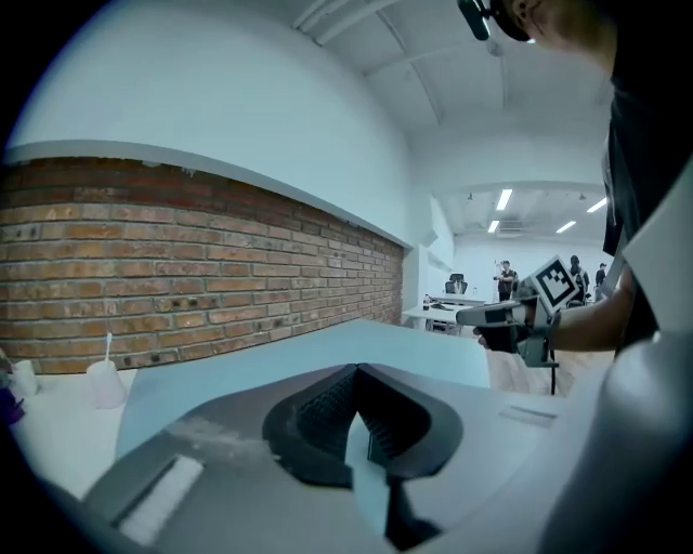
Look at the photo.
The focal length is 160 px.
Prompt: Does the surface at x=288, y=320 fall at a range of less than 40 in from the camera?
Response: Yes.

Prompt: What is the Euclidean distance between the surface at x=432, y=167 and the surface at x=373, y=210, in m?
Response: 1.184

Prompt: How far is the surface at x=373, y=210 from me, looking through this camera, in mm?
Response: 1013

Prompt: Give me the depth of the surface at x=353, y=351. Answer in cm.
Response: 62.5

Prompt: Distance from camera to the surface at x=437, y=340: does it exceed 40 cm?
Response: Yes.

